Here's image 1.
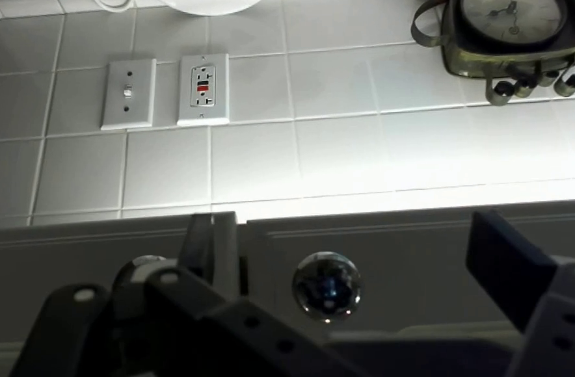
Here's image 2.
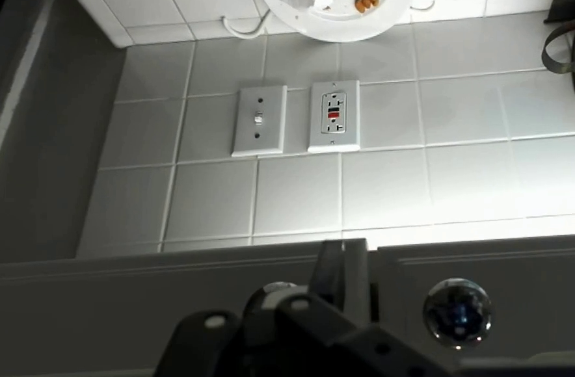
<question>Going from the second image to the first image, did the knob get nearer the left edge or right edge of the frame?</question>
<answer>Left edge.</answer>
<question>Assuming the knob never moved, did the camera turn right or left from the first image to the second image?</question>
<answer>Left.</answer>
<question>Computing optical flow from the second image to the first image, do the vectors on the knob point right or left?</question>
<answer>Left.</answer>
